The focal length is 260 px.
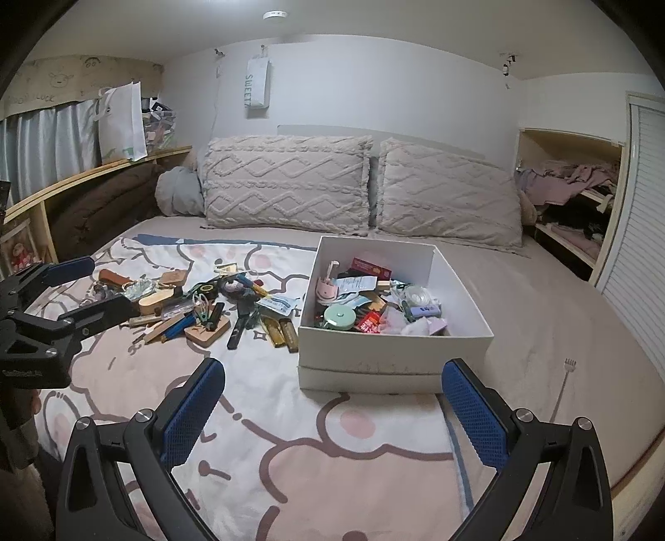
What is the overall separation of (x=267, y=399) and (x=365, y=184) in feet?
2.717

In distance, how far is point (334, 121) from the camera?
3.720 ft

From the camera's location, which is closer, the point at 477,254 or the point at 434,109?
the point at 477,254

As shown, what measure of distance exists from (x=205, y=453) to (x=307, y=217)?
0.820 metres

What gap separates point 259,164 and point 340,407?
2.851ft

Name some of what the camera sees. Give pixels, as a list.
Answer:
- wooden ledge [84,175]
- back scratcher [560,391]

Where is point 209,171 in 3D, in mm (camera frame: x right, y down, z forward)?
(-497, -452, 853)

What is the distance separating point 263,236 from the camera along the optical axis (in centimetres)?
86.7

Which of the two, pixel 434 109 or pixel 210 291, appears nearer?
pixel 210 291

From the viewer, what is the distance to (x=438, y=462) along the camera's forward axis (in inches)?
9.25

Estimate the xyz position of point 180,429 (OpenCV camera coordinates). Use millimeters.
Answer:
(-51, 47, 64)

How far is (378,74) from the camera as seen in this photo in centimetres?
97.2

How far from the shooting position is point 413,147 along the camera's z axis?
86.6cm

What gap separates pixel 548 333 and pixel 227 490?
2.275ft

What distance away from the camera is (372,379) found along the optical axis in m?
0.326

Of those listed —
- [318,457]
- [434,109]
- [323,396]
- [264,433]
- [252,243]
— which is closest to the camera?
[318,457]

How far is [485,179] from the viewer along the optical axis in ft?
2.889

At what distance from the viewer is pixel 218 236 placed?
856 millimetres
